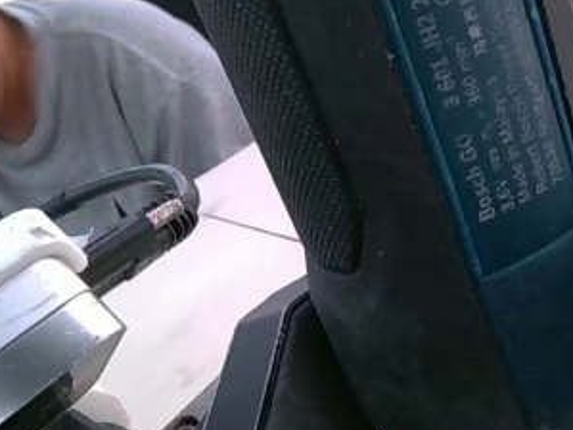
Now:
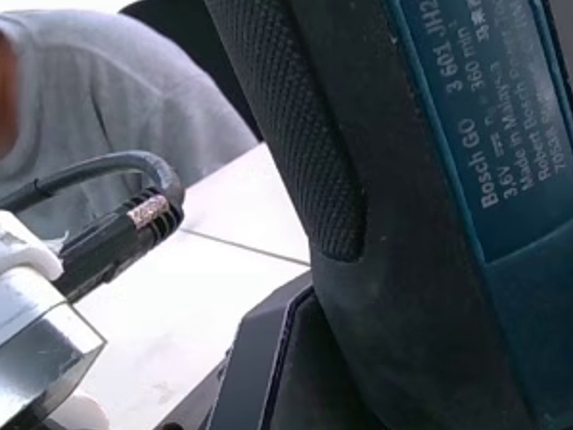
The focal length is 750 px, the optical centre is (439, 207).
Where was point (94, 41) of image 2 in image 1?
[111, 26]
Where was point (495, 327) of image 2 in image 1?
moved
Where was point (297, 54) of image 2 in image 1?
moved
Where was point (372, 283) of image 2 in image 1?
moved
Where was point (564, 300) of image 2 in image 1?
moved
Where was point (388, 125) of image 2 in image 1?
moved
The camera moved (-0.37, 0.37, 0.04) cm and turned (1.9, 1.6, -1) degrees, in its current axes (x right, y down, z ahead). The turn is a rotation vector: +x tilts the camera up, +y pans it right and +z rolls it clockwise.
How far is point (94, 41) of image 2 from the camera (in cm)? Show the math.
Match in image 1: (111, 26)
Lens distortion: small
Without the rotation = (111, 26) rotated by (-1.9, -1.6, 1) degrees = (91, 44)
Disparity in x = 91 − 94 = -3 px, too small to triangulate
Depth ≈ 82.7 cm
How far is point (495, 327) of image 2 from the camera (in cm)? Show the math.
Match in image 1: it moved, so can't triangulate
Depth ≈ 6.8 cm
